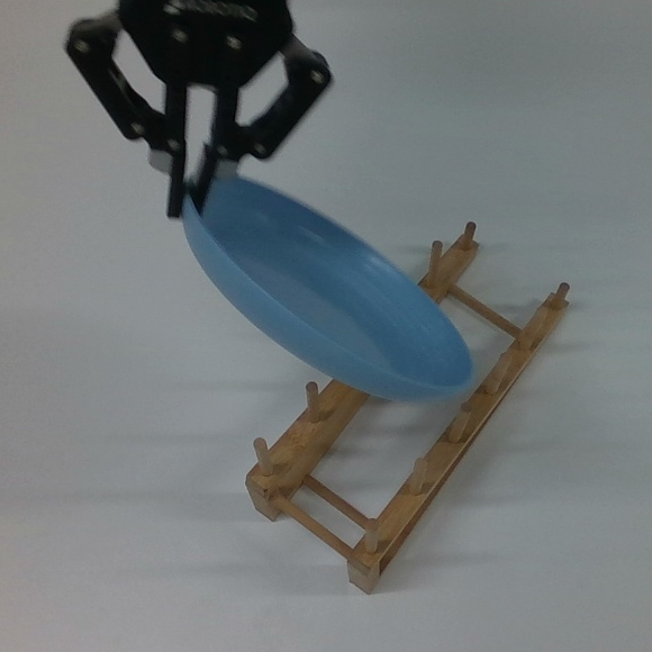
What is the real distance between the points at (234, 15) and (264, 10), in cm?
1.4
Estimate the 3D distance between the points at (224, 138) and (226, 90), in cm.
2.7
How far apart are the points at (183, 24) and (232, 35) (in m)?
0.023
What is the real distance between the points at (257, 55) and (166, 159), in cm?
7.2
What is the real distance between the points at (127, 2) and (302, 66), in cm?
8.9
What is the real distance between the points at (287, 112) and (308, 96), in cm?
1.4
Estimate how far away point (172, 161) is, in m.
0.508
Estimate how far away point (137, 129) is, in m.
0.490
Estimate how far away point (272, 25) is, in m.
0.479
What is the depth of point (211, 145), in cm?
50.2
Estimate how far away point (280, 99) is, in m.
0.501
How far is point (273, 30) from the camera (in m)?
0.481
